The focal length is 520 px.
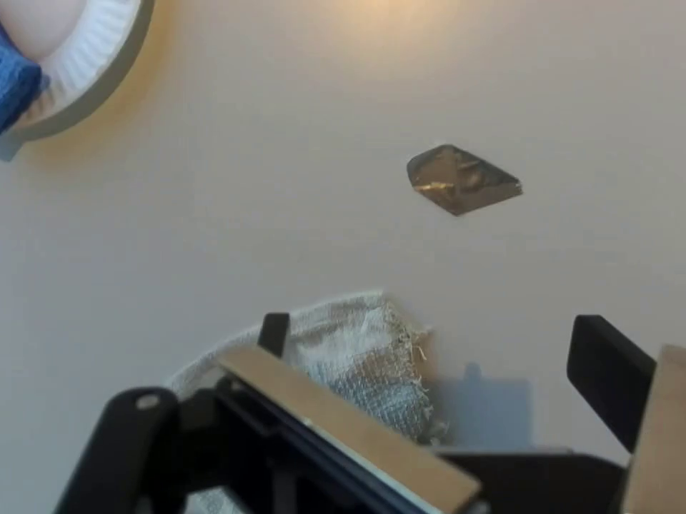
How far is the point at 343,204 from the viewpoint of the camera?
34.4cm

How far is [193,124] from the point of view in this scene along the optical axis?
0.343 meters

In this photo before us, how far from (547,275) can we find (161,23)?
29.5 centimetres

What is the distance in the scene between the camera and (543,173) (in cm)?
33.0

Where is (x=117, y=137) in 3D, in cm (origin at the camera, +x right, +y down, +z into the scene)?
(-15.1, -8.0, 34.9)

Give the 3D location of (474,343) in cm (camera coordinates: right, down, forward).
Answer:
(8.8, 5.9, 35.5)

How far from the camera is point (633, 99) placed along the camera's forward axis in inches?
12.49

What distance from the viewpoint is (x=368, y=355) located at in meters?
0.344

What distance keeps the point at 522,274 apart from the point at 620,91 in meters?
0.124

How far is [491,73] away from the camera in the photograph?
32.1cm

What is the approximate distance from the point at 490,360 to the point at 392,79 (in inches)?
7.71

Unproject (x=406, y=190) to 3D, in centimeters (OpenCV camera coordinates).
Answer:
(4.1, -4.3, 33.9)

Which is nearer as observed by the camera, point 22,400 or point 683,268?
point 683,268

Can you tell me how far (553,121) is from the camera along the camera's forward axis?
1.061ft

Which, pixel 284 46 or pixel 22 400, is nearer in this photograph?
pixel 284 46

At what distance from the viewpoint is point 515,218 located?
1.104ft

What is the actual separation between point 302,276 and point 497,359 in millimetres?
143

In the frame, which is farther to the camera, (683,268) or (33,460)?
(33,460)

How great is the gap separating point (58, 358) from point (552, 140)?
1.224 feet

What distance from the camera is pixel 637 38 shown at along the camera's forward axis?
12.23 inches

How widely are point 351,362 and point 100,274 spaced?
0.187m
